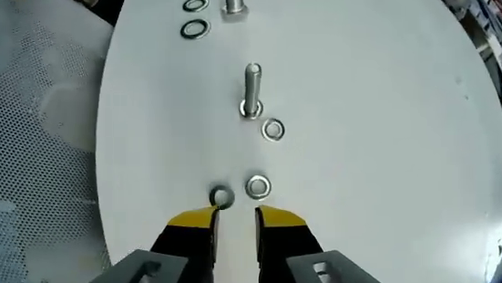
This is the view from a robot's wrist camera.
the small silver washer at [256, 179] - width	1.9 cm
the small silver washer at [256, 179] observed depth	14.1 cm
